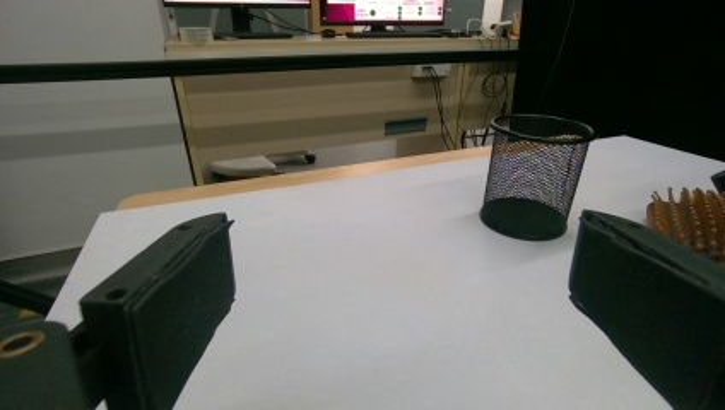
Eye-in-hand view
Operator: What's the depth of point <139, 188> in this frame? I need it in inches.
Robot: roughly 51.8in
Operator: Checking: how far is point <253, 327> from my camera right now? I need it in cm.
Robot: roughly 24.5cm
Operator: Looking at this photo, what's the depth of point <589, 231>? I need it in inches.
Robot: roughly 3.4in
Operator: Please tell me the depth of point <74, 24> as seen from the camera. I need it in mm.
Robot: roughly 1063mm
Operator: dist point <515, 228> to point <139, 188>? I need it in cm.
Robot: roughly 135.2cm
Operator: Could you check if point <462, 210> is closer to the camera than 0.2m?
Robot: no
